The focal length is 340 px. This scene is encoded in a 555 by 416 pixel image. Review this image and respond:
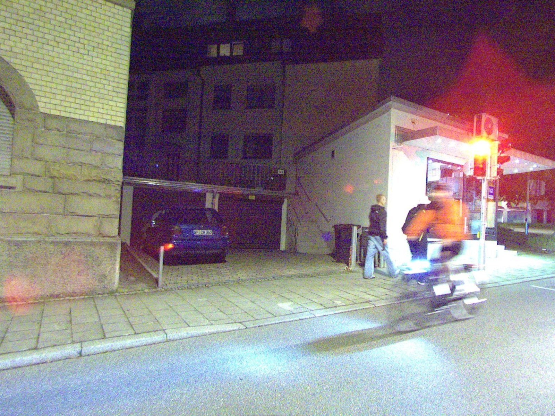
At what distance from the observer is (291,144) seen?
17.6 m

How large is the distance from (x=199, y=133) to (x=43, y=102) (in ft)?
47.4

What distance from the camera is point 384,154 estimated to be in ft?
29.7

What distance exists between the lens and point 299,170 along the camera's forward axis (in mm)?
16067

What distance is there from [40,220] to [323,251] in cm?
849

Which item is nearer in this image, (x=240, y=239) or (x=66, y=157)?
(x=66, y=157)

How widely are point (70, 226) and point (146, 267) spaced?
91.4 inches

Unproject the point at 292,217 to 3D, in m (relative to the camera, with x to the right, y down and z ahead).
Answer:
(0.66, 0.38, 14.46)

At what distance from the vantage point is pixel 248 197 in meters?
13.3

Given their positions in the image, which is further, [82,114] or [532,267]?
[532,267]

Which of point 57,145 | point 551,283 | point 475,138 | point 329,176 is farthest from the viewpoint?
point 329,176

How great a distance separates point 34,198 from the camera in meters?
5.01

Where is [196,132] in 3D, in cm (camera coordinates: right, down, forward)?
(-456, -411, 1928)

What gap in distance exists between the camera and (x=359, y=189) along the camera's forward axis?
10329 mm

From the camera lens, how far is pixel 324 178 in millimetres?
13060

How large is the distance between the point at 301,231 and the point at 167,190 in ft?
17.0

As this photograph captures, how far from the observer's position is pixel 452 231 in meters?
5.07

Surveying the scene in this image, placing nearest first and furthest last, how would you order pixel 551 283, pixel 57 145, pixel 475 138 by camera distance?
pixel 57 145 < pixel 551 283 < pixel 475 138

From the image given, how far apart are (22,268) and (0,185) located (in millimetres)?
1177

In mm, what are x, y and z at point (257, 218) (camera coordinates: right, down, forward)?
(-774, 412, 13481)

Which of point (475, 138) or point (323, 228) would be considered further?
point (323, 228)

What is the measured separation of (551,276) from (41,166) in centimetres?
1096

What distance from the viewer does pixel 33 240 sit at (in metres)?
4.97
